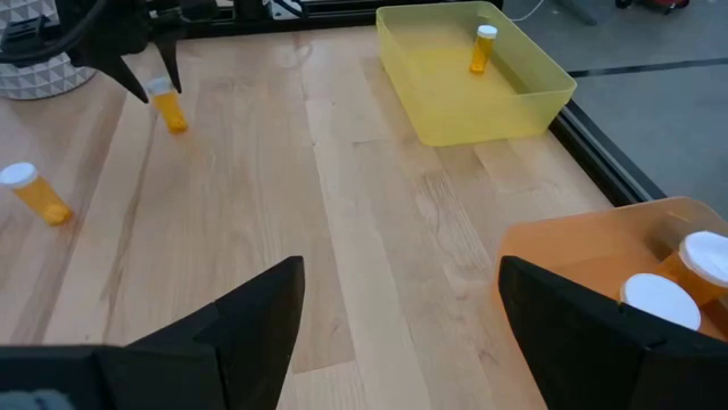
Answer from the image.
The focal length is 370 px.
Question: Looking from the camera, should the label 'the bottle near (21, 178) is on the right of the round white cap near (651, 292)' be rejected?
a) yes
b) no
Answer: a

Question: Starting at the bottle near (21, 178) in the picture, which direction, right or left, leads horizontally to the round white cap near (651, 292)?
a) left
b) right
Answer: b

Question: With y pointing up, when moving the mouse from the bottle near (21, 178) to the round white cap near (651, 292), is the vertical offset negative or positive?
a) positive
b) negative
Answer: b

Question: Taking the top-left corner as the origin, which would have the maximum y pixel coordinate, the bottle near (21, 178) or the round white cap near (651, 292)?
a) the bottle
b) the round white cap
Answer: b

